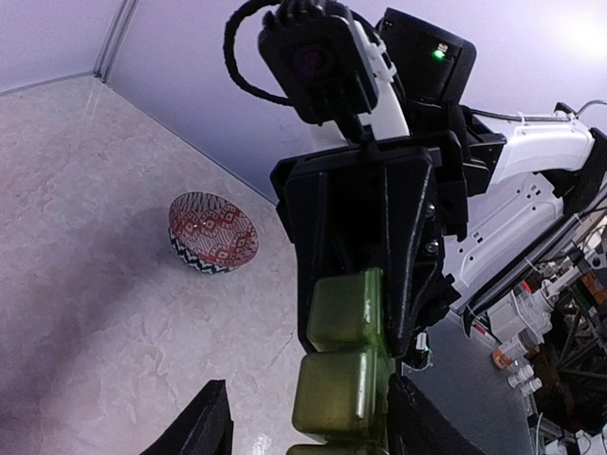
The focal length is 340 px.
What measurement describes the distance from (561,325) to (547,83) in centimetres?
382.3

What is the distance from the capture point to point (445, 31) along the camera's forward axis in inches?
6.83

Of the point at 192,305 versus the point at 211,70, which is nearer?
the point at 192,305

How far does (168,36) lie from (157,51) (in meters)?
0.04

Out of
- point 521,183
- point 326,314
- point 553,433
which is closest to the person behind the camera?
point 326,314

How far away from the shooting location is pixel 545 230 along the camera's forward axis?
0.59 meters

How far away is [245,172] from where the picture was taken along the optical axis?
0.69 m

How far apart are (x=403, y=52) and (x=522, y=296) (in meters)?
0.81

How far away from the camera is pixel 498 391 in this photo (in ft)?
1.88

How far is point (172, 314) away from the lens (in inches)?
13.08

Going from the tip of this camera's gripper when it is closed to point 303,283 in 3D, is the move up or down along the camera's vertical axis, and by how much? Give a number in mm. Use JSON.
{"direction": "up", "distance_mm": 30}

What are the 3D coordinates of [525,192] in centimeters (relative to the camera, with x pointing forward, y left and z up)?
(38.0, -29.5, 4.7)

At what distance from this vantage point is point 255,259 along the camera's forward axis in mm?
474

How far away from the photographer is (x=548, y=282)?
1070 millimetres

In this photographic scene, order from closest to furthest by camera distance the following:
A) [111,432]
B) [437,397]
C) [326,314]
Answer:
[326,314] < [111,432] < [437,397]

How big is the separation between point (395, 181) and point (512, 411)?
0.71m

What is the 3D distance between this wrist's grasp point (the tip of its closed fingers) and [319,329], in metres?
0.02

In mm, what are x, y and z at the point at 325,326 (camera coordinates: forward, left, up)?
(105, -7, -32)

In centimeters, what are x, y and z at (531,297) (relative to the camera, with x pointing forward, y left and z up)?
(73.3, -59.9, -18.2)

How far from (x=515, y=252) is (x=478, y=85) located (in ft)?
1.19

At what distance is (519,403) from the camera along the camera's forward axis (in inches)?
22.99

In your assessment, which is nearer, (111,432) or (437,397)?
(111,432)

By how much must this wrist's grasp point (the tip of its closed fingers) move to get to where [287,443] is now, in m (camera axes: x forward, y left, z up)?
(0.200, 0.018, -0.169)

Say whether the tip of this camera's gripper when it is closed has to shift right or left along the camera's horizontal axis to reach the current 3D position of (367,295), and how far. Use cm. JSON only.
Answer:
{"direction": "right", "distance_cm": 1.9}

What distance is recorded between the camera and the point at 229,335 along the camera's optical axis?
0.36m

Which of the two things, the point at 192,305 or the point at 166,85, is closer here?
the point at 192,305

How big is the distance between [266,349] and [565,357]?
3801mm
